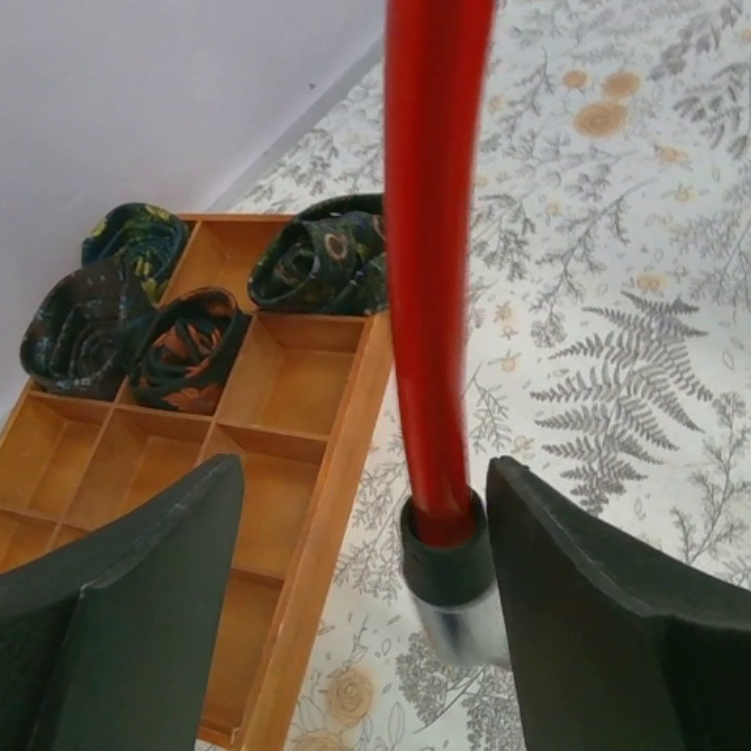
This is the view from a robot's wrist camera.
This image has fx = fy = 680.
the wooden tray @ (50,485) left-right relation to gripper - Left
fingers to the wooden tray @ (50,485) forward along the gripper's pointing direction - 180mm
